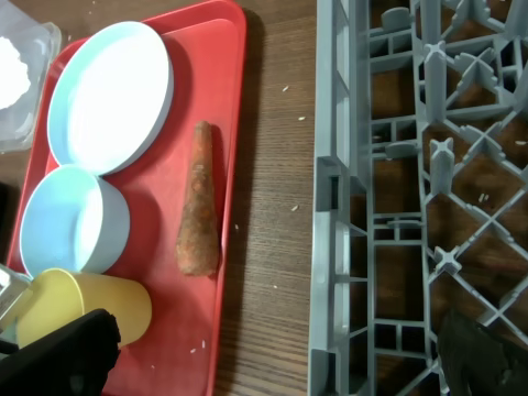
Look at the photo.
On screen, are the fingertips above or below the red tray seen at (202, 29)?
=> below
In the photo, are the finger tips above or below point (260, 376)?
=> above
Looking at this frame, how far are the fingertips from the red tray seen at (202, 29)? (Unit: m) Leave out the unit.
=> 0.368
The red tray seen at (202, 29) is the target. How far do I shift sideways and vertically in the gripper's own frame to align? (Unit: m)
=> left 0.081 and up 0.077
